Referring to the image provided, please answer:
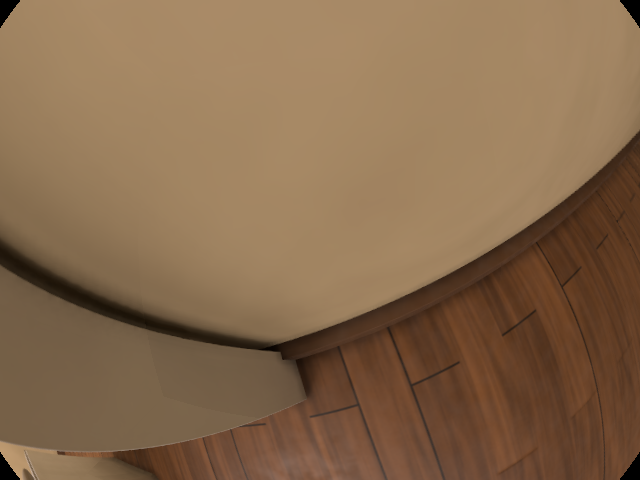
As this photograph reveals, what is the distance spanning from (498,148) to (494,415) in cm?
58.8

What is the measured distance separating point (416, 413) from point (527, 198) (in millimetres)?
504

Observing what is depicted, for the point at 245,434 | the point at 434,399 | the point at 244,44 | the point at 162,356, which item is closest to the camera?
the point at 244,44

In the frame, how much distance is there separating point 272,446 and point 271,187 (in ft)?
2.181

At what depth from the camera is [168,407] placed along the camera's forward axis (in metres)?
0.161

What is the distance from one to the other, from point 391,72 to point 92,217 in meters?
0.184

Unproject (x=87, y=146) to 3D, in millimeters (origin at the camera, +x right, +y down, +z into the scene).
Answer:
(-109, -44, 62)

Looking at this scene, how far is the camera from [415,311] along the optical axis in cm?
46.4

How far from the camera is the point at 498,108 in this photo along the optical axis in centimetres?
11.5

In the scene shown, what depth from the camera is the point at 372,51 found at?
3.00 inches

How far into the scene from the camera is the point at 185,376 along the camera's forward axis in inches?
8.29

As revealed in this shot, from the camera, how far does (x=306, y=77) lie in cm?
8.1

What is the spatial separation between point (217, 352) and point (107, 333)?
0.177 m

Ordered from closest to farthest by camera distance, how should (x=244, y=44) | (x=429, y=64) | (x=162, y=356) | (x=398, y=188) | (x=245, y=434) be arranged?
(x=244, y=44) < (x=429, y=64) < (x=398, y=188) < (x=162, y=356) < (x=245, y=434)

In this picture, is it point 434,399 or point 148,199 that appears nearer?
point 148,199

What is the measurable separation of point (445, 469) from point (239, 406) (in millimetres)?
516

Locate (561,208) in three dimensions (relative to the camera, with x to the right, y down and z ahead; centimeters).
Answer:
(71.0, -9.3, 40.8)

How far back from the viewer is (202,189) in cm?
11.2

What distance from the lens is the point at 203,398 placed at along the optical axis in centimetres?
21.6

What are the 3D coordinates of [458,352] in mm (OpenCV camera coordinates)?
(329, 267, 436)

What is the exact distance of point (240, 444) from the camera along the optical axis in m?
0.450

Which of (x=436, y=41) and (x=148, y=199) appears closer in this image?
(x=436, y=41)

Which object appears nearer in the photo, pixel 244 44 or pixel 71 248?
pixel 244 44
